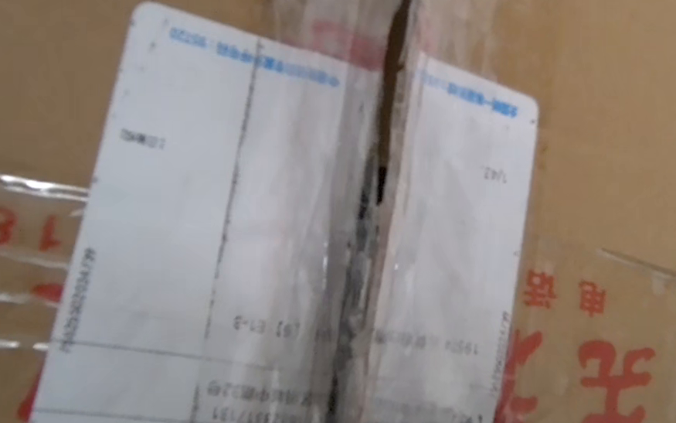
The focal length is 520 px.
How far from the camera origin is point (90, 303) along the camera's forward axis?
87 millimetres

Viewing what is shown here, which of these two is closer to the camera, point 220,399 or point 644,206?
point 220,399

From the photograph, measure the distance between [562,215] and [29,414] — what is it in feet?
0.323

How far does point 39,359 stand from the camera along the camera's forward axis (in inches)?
3.48

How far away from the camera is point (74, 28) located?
0.302ft

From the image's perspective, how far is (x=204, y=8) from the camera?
0.095 meters

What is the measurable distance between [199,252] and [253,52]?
1.31 inches

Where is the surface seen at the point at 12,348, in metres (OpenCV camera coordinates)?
(-0.046, 0.019, 0.087)

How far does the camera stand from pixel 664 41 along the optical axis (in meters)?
0.114

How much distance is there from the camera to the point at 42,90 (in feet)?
0.296

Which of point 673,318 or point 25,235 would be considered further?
point 673,318

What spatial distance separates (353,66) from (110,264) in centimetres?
4.9

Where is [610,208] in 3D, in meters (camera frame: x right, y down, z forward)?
(0.060, 0.000, 0.105)

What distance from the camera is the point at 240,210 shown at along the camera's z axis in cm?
9.2

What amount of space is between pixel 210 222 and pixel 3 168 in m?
0.030

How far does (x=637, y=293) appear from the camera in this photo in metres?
0.105

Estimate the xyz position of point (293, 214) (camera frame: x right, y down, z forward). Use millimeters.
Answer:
(-7, 1, 92)

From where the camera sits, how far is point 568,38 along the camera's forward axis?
0.104 meters

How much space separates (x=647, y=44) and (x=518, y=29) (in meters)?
0.039

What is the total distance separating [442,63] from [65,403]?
0.265ft
